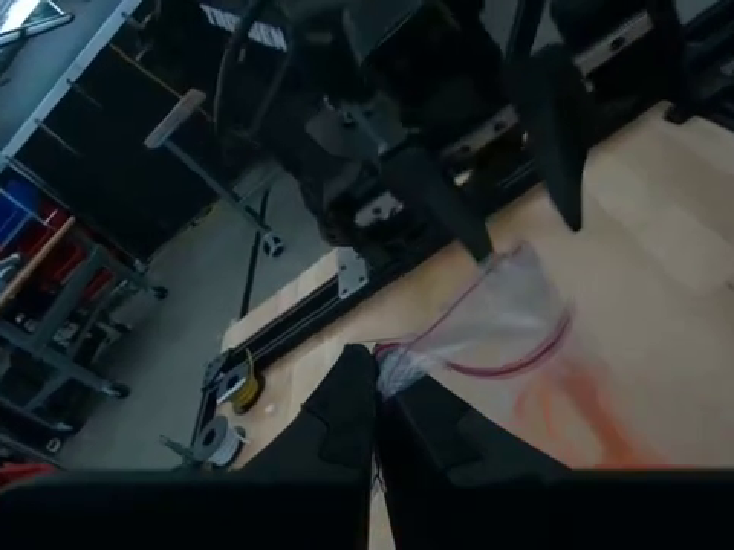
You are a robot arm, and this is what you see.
**Pick the farther one: pixel x=497, y=443 or pixel x=716, y=71. Tell me briefly.**
Looks like pixel x=716, y=71.

**In this photo, does pixel x=604, y=122 lie less than 300 millimeters from the point the shot was taken from?**
no

**If I'm looking through this camera, how far away is pixel x=97, y=223? Measure in millimetres. Tell me briefly.**
About 4355 millimeters.

**how far away is pixel x=675, y=376 from the camera in this shot
Measure in millimetres. Tell me briefly.**
I'd estimate 359 millimeters.

**camera to pixel x=45, y=439 distance pls
Measure in millimetres. Tell me briefly.**
About 3204 millimeters from the camera.

**Is pixel x=179, y=284 nearer than 2000 millimeters to the camera or not?**
no

**Estimate, in the real 3D scene, the distance from pixel x=179, y=284 to pixel x=97, y=223. Measure in millimetres. Tell me briefly.**
I get 1189 millimeters.

